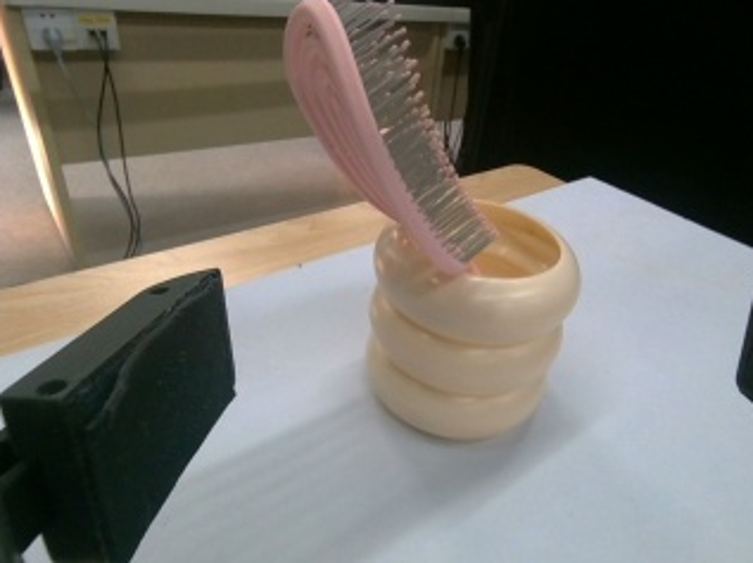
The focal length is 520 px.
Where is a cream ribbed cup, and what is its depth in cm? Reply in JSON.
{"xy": [466, 329], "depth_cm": 22.7}
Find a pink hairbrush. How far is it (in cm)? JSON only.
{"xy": [355, 81], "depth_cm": 15.9}
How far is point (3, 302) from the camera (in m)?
0.34
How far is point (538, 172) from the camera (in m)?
0.66
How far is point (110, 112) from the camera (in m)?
1.26
